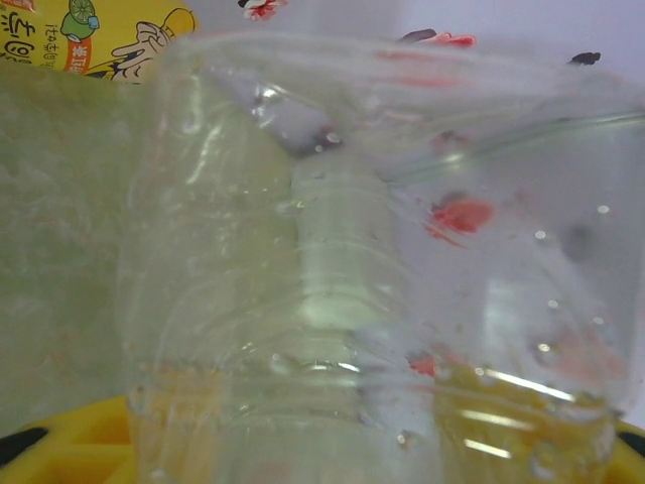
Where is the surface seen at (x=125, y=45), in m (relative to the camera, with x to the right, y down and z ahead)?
(-0.121, -0.120, 0.241)

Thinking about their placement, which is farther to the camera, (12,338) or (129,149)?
(129,149)

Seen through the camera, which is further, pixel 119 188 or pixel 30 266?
pixel 119 188

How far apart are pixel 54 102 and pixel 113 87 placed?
58mm

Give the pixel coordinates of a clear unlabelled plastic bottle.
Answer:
(333, 303)

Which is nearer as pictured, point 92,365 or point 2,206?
point 2,206

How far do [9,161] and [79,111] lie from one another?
6.8 cm

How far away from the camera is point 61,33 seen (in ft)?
0.69

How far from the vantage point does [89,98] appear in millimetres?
284

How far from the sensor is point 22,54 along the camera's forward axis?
211 mm

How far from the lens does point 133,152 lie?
313 millimetres

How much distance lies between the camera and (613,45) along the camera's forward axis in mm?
493

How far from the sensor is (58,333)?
230 millimetres

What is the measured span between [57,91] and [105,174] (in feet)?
0.20

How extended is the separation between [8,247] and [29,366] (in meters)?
0.07

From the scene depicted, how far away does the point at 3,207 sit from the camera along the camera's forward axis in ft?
0.71

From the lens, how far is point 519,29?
44.7 centimetres

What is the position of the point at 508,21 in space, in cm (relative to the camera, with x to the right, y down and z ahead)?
(20.5, -24.3, 43.3)
